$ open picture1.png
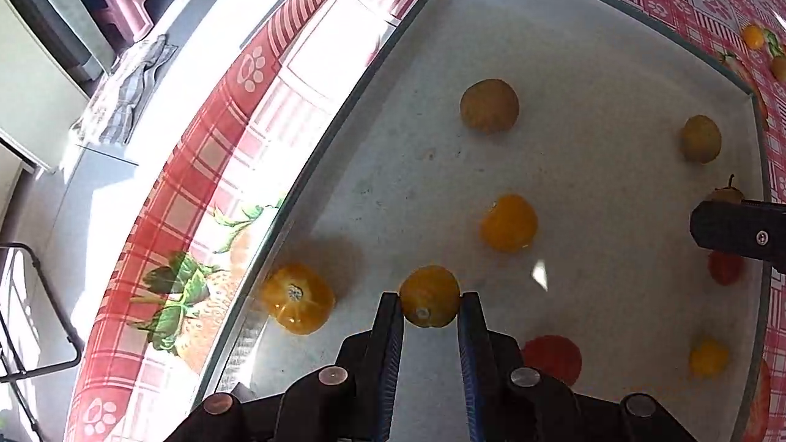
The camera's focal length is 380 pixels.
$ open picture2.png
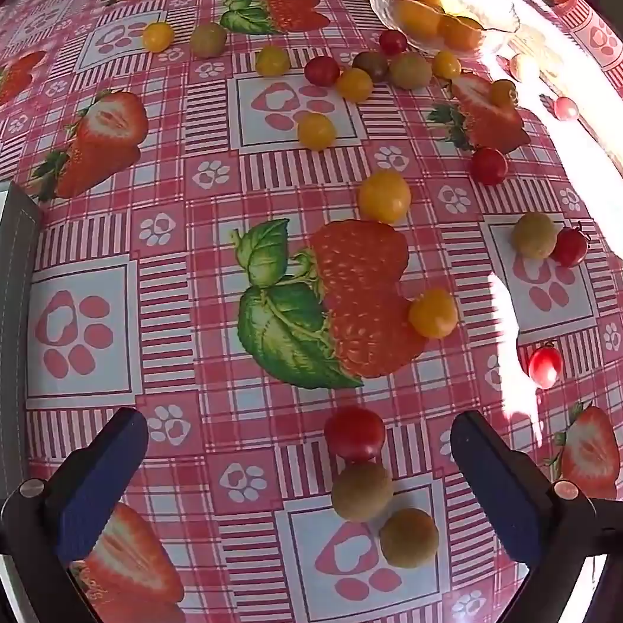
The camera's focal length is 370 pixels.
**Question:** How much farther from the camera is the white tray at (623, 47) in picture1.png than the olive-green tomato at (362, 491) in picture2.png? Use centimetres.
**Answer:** 7.4 cm

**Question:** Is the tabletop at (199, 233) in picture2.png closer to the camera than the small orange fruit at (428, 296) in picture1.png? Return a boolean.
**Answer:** false

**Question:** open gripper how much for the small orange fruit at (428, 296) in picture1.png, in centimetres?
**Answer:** 1.9 cm

